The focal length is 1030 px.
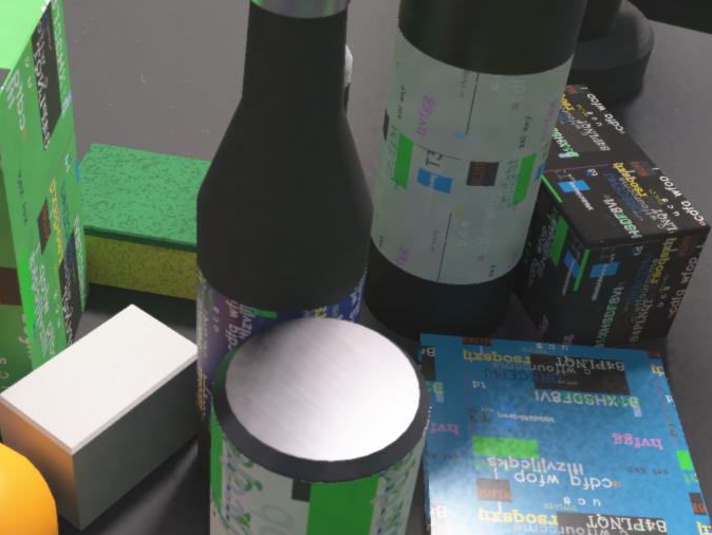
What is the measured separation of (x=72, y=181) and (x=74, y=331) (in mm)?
74

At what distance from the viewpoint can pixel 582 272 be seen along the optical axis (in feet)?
1.541

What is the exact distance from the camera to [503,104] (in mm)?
415

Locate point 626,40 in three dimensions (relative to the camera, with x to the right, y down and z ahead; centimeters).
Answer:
(18.4, -15.4, 69.6)

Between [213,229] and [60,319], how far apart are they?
0.149 m

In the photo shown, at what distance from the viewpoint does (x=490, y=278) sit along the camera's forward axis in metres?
0.480

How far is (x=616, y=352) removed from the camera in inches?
19.42

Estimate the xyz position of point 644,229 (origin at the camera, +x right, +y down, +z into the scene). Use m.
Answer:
(0.132, -0.017, 0.469)

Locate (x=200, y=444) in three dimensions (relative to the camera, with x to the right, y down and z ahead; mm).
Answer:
(-62, 71, 412)

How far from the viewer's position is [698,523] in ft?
1.378

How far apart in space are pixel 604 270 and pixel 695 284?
110 mm

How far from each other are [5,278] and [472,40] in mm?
197

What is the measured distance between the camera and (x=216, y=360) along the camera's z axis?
1.204 ft

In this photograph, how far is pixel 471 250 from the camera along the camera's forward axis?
0.464m

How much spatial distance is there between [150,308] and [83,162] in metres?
0.086

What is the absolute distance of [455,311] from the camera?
488 mm

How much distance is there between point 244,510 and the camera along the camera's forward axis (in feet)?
1.005
